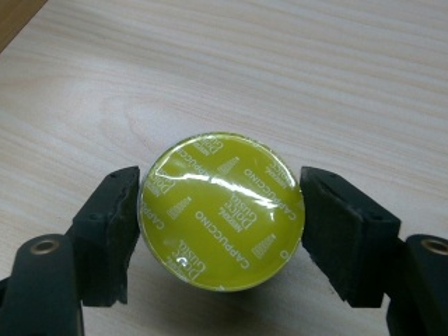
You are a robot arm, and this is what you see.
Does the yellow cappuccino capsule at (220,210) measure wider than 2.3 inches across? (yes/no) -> No
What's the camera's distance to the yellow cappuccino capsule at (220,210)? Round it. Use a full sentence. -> Relative to the camera, the yellow cappuccino capsule at (220,210) sits at a depth of 3 inches.
